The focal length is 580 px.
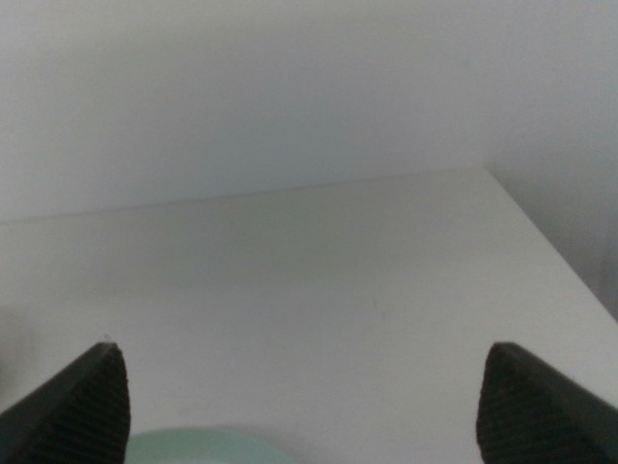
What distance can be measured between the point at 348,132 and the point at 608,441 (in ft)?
1.85

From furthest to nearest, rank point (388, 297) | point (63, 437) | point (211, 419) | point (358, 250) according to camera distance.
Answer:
1. point (358, 250)
2. point (388, 297)
3. point (211, 419)
4. point (63, 437)

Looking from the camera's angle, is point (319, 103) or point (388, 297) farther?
point (319, 103)

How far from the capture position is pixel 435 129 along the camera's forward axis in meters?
0.64

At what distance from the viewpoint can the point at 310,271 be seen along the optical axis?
19.61 inches

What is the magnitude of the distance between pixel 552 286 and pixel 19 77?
20.77 inches

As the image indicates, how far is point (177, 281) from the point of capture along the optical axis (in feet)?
1.64

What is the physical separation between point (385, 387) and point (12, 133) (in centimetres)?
47.5

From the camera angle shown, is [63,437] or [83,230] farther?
[83,230]

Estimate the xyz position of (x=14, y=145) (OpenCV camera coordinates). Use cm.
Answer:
(-31.5, -9.3, 60.5)

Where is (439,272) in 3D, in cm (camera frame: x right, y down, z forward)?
(10.5, 3.3, 47.9)

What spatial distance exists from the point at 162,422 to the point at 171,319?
0.11 metres

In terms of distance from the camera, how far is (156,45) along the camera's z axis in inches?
22.49

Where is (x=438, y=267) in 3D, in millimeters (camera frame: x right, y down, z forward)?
(106, 29, 487)

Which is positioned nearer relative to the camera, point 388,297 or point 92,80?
point 388,297

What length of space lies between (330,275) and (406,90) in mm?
235

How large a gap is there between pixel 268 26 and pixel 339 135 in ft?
0.44

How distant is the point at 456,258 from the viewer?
49.8 cm

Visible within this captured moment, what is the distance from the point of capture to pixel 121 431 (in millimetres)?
112

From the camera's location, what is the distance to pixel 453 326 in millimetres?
414

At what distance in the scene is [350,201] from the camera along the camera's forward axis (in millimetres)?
617

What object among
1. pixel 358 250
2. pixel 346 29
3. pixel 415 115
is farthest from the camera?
pixel 415 115

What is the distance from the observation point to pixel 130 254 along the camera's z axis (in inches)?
21.72
